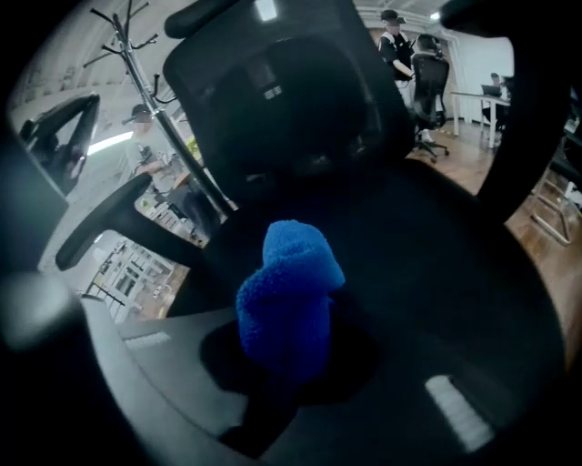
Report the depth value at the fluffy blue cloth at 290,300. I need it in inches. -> 2.3 inches
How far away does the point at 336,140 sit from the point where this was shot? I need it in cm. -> 23.1 centimeters
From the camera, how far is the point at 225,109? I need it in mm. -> 204 millimeters
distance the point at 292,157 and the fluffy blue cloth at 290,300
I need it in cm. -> 27.5 centimeters
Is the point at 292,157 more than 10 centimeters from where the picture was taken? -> Yes
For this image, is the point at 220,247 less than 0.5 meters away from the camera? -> Yes
